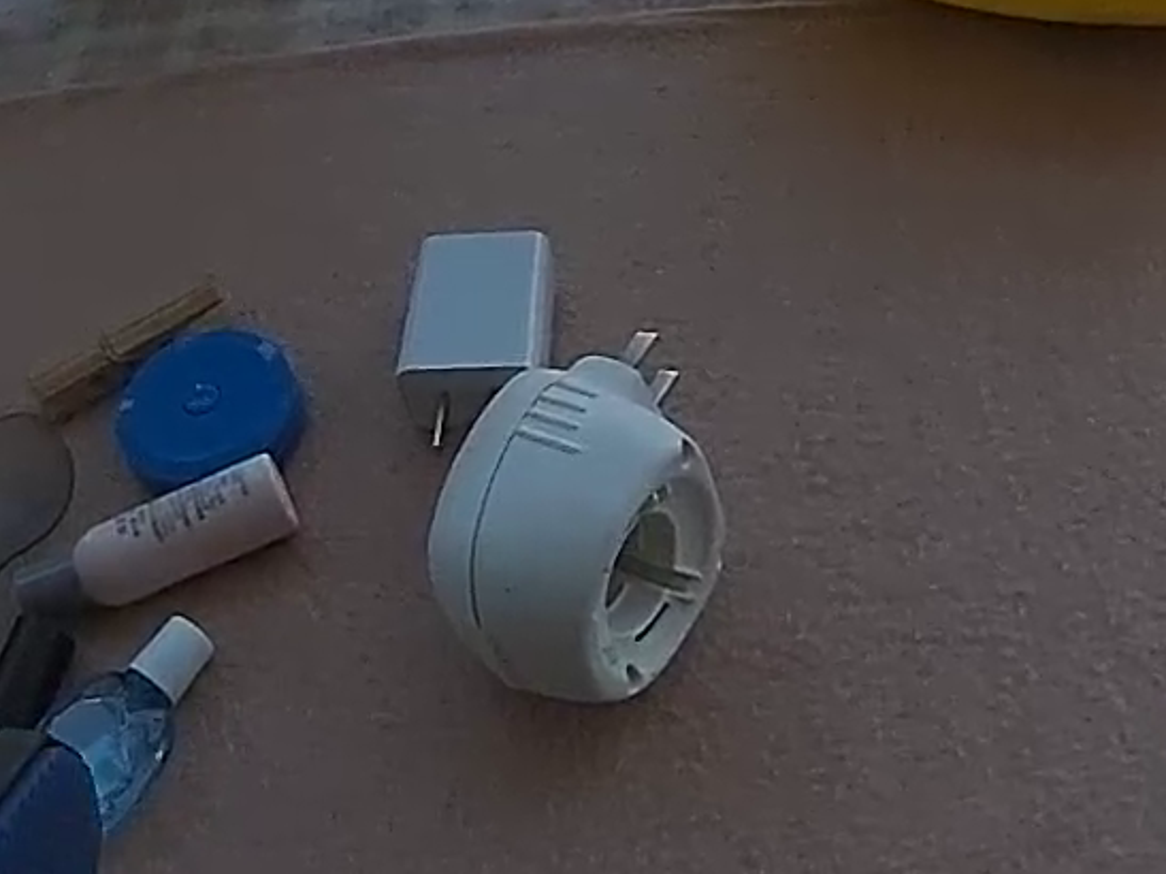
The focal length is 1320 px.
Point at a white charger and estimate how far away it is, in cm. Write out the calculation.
Position in the image: (472, 312)
Edge pixels: (397, 337), (553, 337)
Size in the image = 553 − 397 = 156 px
Physical size ≈ 3.8 cm
Depth = focal length × physical size ÷ size in the image = 1320 × 3.8 ÷ 156 = 32.2 cm
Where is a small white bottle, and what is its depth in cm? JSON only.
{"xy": [171, 542], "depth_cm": 29.0}
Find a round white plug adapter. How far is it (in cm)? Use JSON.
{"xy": [576, 565], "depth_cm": 24.2}
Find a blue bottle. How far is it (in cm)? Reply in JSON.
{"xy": [126, 721], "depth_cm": 26.6}
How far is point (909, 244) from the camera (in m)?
0.35
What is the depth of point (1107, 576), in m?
0.28
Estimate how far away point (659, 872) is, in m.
0.25
